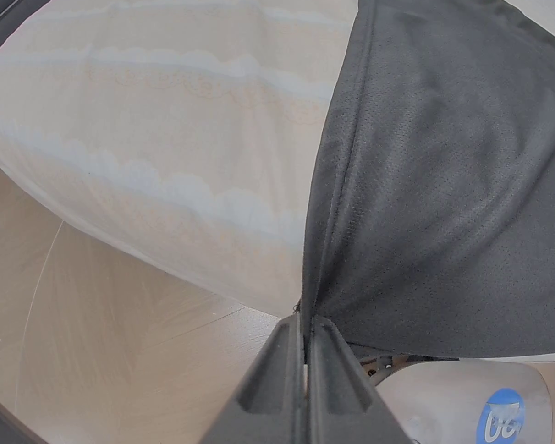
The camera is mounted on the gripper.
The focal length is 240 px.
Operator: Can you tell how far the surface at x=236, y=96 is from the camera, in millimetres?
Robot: 114 mm
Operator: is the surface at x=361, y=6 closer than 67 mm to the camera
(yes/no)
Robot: No
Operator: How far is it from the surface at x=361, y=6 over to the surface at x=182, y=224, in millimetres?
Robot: 202 mm
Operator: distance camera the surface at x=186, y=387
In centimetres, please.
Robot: 45.1 cm
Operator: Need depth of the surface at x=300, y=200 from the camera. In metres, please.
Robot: 0.101 m
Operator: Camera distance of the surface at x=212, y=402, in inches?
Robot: 17.3 in
